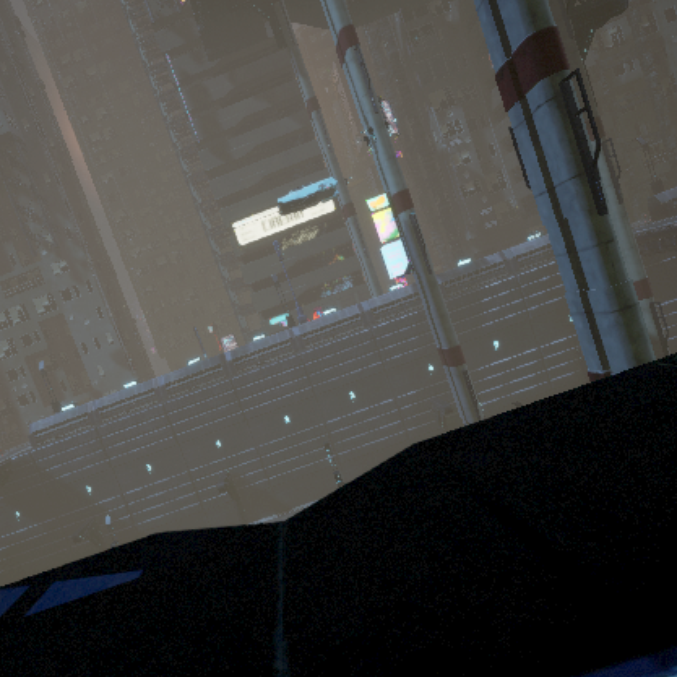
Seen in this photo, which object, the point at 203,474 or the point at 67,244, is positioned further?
the point at 67,244

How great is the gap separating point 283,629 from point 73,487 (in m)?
46.8

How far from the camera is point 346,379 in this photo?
42373 millimetres

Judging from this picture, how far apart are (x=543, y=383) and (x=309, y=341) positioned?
18986 millimetres

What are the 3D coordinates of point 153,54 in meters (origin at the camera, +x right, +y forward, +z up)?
(-20.79, 57.75, 31.37)

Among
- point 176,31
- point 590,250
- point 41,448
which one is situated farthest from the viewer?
point 176,31

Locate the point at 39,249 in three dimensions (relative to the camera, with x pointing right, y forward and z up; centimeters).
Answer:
(-3221, 5287, 959)

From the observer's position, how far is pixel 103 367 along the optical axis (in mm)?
53863

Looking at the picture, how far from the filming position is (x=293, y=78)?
54.1 metres

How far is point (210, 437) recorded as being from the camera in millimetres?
41518

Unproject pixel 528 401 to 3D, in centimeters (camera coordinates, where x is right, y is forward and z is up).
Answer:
(1501, 4422, -531)

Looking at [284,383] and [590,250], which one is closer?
[590,250]

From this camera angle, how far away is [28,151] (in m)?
52.5

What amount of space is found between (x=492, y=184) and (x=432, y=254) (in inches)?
510

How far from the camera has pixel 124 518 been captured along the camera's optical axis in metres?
40.7

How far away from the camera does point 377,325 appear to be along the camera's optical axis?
140 feet

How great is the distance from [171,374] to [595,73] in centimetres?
4886

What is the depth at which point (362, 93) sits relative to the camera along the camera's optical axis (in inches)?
1153

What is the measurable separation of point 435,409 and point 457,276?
1078 cm

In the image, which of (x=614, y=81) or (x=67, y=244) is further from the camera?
(x=614, y=81)

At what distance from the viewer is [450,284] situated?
143ft

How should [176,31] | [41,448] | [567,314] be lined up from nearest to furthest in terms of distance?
[41,448], [567,314], [176,31]

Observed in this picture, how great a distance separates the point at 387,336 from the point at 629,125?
36.8m
